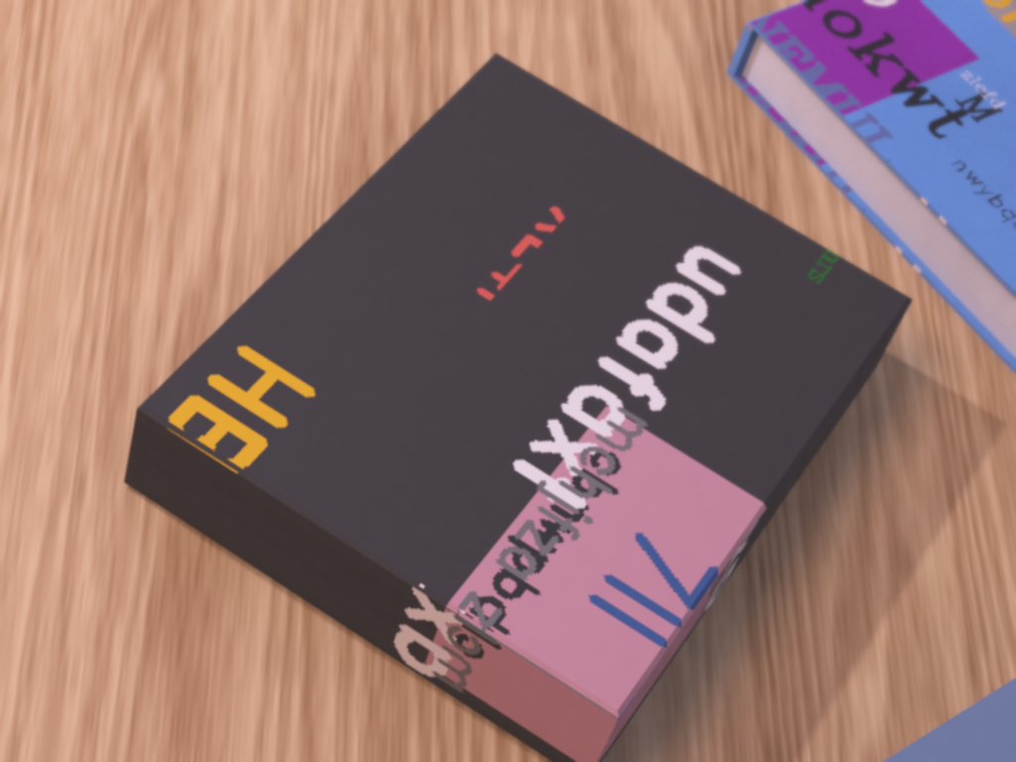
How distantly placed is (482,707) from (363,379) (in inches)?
2.29

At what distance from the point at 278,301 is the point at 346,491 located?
1.60 inches

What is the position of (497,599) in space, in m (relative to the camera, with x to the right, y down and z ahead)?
(-0.002, 0.035, 0.385)

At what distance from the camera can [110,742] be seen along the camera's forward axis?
37.9 centimetres

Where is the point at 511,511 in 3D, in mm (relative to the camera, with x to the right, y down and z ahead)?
(1, 21, 397)

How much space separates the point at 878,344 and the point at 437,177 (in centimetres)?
8.5

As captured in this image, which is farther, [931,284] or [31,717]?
[931,284]

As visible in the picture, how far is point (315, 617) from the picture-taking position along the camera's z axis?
1.318 feet

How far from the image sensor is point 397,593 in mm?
387

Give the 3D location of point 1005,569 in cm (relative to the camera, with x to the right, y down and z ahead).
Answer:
(9.0, 3.4, 44.2)

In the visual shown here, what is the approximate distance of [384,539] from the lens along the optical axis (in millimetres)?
388

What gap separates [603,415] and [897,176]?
3.96 inches

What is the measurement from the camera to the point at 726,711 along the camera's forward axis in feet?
1.34

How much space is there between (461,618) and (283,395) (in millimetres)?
50

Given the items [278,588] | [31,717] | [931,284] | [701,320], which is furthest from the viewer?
[931,284]

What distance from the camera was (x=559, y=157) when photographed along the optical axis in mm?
451

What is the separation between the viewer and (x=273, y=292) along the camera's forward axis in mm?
415

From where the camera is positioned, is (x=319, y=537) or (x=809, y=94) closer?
(x=319, y=537)

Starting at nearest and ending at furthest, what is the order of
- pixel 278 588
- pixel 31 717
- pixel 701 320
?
pixel 31 717, pixel 278 588, pixel 701 320

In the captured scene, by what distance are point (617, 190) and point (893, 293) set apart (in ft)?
0.18

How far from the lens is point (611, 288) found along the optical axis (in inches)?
17.07

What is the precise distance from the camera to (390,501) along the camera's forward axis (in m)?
0.39
